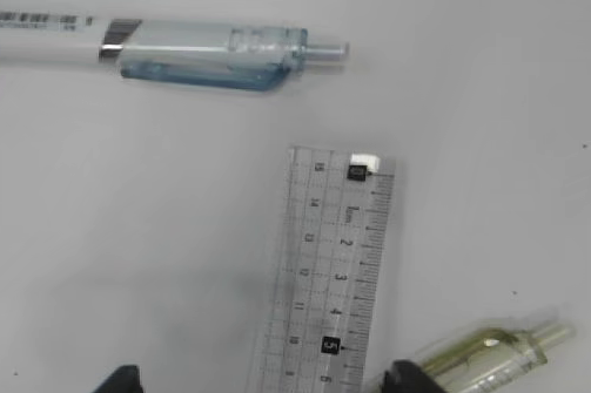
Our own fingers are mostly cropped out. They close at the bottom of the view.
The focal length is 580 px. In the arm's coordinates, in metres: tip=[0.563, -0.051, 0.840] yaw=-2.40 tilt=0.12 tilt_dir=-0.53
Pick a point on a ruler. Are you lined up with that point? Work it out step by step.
Ruler: pixel (315, 337)
Where the gripper would land: (264, 290)
Gap right in the image ≈ 0.015 m
Gap up in the image ≈ -0.013 m
Image right, in the arm's axes = (cos(yaw), sin(yaw)) = (cos(-2.40), sin(-2.40)) = (-0.737, -0.675)
Image up, in the arm's axes = (-sin(yaw), cos(yaw)) = (0.675, -0.737)
Move = gap right × image right + gap up × image up = 0.015 × (-0.737, -0.675) + (-0.013) × (0.675, -0.737) = (-0.020, -0.001) m
Goal = tip + move = (0.563, -0.051) + (-0.020, -0.001) = (0.543, -0.052) m
Distance to move = √((-0.020)² + (-0.001)²) = 0.02002 m
Lined up (within 0.02 m)? 0.02002 ≥ 0.02, so no
